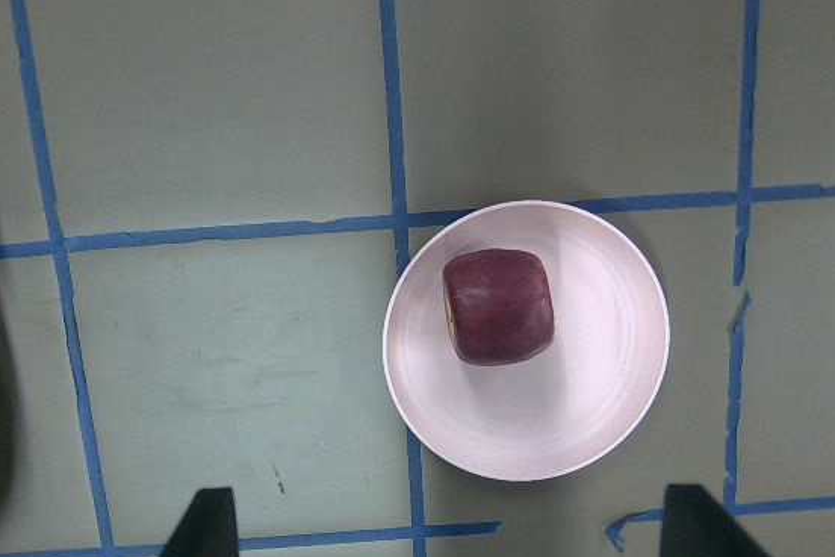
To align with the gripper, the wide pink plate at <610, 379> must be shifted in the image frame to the left.
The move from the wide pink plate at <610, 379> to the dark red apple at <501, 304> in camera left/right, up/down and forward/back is 91 mm to the left, 50 mm up and 85 mm back.
